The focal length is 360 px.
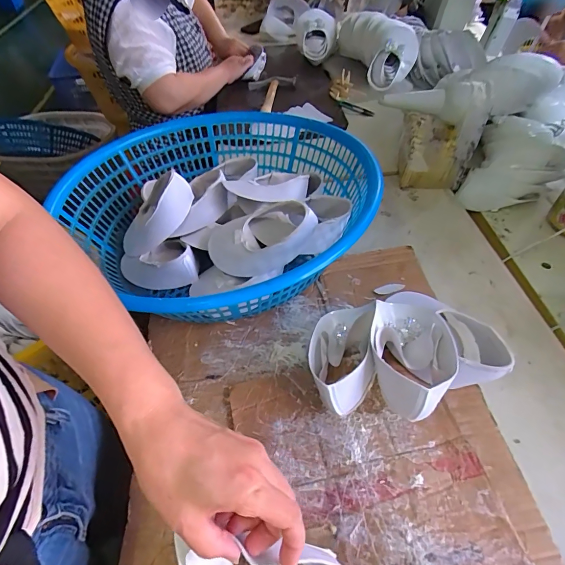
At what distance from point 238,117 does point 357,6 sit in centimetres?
107.9

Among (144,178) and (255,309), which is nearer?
(255,309)

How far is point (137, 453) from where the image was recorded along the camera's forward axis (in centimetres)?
23.7

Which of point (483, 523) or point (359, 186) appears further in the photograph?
point (359, 186)

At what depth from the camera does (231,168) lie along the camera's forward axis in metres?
0.775

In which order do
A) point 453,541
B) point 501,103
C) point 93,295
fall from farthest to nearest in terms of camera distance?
point 501,103, point 453,541, point 93,295

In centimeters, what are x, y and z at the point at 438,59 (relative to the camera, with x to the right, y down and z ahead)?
(43.7, -62.2, 101.3)

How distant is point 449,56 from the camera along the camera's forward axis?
100.3cm

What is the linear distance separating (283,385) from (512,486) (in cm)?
27.6

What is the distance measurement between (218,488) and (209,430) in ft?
0.124

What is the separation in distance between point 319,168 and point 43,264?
554 mm

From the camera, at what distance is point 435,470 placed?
39.9 centimetres

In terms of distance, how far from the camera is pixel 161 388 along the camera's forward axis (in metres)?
0.263

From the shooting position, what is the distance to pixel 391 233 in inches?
27.76

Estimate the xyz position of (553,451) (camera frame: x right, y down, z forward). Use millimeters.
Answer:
(330, 205, 440)

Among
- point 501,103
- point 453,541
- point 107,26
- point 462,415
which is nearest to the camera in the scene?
point 453,541

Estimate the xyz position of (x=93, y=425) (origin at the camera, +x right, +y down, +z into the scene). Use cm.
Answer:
(-25.0, 18.9, 47.9)

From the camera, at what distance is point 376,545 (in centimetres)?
36.1

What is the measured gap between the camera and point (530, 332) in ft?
1.786

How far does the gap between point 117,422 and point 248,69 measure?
108.6 cm

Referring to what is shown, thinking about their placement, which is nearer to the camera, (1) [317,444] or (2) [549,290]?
(1) [317,444]

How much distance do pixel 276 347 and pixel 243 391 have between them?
8.1 cm

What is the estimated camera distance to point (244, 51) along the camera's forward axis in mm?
1098
